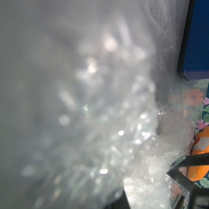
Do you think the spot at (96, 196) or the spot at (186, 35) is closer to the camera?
The spot at (96, 196)

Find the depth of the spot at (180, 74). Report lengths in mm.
Roughly 189 mm

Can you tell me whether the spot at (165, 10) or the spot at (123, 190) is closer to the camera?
The spot at (123, 190)

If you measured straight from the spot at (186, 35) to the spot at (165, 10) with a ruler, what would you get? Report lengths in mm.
Roughly 80 mm

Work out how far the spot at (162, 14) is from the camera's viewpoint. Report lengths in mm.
Roughly 128 mm

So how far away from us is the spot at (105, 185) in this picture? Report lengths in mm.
Roughly 76 mm

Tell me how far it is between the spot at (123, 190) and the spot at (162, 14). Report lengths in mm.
Roughly 161 mm

